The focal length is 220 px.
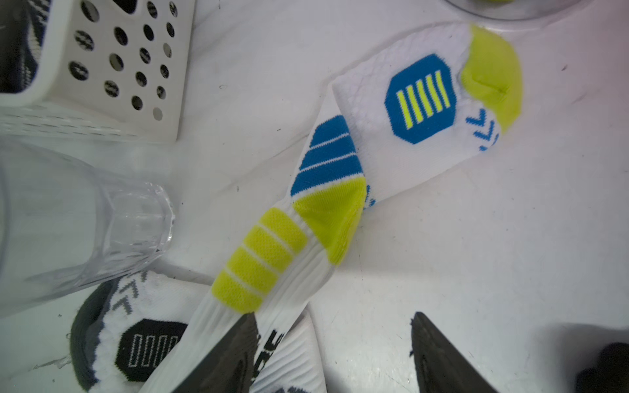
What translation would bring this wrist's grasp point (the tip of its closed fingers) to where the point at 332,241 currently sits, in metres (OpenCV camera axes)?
(0.005, -0.025, 0.038)

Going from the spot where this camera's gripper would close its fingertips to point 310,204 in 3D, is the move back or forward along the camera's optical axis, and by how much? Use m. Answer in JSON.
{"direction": "forward", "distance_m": 0.039}

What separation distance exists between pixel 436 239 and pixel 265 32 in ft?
0.61

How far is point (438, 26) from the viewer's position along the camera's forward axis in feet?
0.49

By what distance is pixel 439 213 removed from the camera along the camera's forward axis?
147 mm

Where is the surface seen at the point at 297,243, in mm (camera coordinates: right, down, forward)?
(-16, 26, 131)

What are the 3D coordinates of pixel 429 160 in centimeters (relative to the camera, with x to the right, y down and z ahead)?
(7.0, -2.3, 14.9)

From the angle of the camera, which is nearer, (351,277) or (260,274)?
(260,274)

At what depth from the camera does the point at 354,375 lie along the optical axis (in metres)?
0.15

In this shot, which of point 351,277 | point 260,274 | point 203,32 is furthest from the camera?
point 203,32

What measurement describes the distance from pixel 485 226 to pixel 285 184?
0.14 m

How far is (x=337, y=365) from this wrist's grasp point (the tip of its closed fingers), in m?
0.08

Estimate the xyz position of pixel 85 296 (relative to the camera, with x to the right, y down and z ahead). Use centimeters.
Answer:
(-19.5, 7.5, 17.9)

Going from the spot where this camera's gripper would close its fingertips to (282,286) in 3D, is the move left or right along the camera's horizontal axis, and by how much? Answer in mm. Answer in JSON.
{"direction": "left", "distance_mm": 25}

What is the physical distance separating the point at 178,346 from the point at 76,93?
0.14 metres

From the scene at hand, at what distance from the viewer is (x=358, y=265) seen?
0.15 meters

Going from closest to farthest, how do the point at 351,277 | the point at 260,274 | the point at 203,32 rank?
1. the point at 260,274
2. the point at 351,277
3. the point at 203,32

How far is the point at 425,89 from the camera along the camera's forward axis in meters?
0.14

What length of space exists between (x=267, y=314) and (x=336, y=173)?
8.8 cm

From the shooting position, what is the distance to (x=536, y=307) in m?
0.14

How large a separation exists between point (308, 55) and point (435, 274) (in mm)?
169

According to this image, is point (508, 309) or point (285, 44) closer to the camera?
point (508, 309)

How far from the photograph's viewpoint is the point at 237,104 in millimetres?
167

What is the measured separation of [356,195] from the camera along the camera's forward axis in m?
0.13

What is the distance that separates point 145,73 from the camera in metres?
0.14

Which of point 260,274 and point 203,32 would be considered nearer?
point 260,274

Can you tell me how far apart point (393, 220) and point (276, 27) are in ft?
0.53
